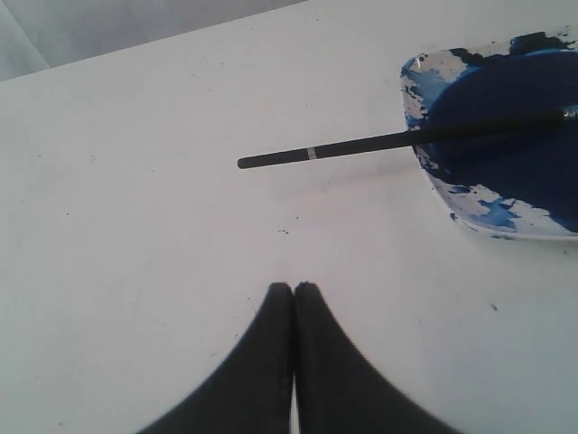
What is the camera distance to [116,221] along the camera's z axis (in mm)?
385

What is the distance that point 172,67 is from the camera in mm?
609

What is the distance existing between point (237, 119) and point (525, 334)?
1.070 ft

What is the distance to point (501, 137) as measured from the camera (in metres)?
0.333

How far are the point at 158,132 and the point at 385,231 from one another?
0.289m

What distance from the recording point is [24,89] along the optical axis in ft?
2.230

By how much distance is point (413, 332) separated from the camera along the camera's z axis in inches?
9.68

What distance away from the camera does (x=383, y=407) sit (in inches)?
2.57

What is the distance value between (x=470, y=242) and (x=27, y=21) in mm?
783

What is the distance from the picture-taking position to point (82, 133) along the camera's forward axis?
1.721 feet

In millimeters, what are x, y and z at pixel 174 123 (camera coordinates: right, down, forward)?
(-125, -80, 489)

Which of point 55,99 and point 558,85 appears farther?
point 55,99

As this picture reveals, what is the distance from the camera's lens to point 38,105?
0.618 meters

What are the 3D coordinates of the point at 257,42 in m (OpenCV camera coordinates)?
(-0.041, -0.208, 0.602)

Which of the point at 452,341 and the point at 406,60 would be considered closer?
the point at 452,341

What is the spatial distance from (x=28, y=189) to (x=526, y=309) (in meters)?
0.455

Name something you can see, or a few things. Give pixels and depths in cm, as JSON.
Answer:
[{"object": "brush", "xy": [361, 147], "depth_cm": 33.0}, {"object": "dish", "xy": [433, 176], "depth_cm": 30.7}]
